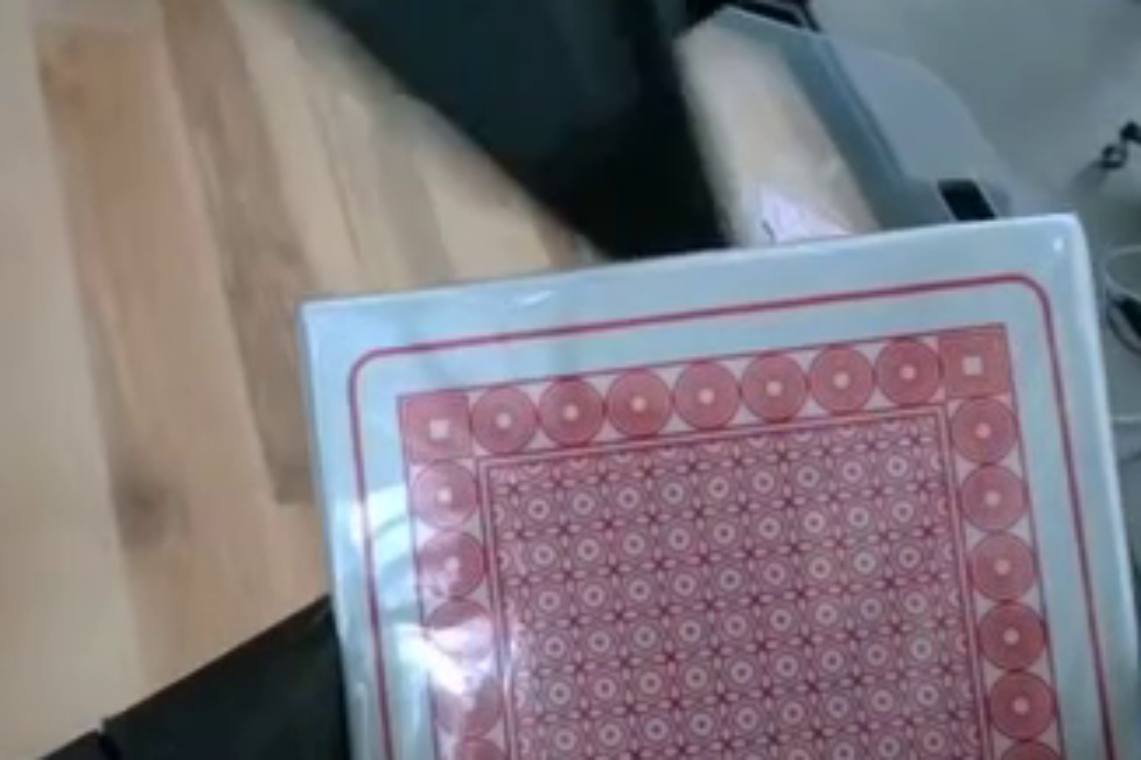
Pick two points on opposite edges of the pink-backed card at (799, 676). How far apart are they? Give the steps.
True size ~ 6.3 cm
Edge pixels: (355, 727), (1130, 639)
Apparent size = sqrt((1130 - 355)**2 + (727 - 639)**2) = 780 px
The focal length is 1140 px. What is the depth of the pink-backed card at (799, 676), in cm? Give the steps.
Depth = focal length * true size / apparent size = 1140 * 6.3 / 780 = 9.2 cm
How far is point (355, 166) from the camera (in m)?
0.42
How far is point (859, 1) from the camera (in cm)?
312.7
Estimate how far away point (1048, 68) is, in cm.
358.5
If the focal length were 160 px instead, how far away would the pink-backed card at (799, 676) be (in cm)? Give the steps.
Depth = focal length * true size / apparent size = 160 * 6.3 / 780 = 1.3 cm
